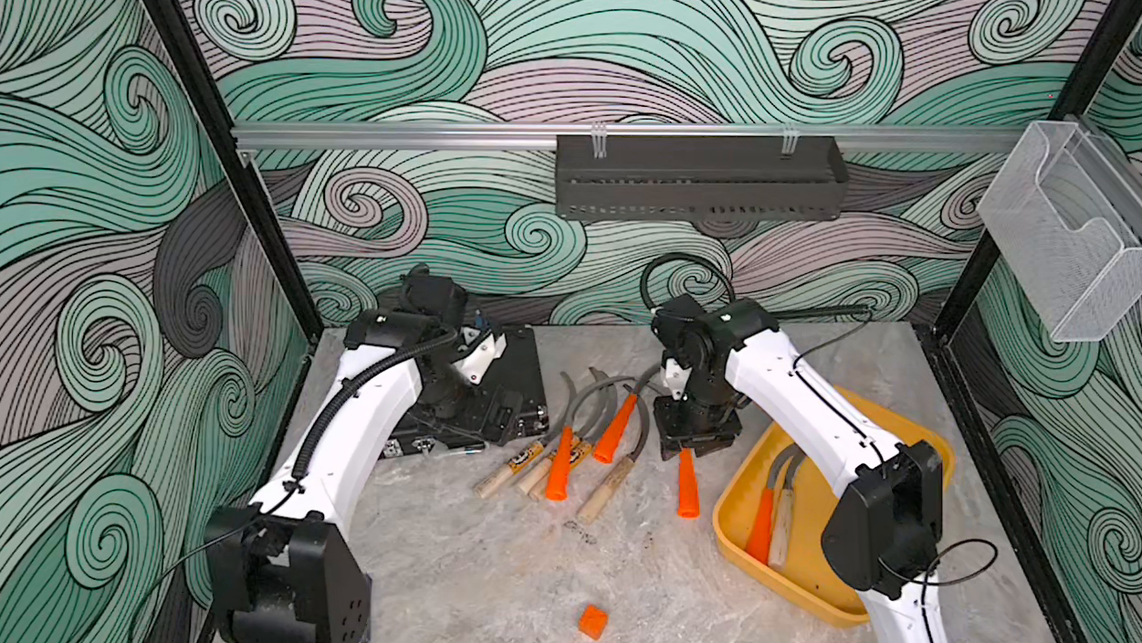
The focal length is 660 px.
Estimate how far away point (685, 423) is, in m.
0.818
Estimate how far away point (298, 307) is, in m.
1.198
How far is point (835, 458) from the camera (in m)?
0.587
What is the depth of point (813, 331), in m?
1.254
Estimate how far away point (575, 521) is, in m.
0.980
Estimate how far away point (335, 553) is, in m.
0.466
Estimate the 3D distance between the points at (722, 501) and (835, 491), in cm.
33.3
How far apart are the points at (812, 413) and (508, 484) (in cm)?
54.3
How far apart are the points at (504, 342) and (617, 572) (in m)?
0.362
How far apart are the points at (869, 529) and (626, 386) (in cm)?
63.4
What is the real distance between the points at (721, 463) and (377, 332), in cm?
61.9
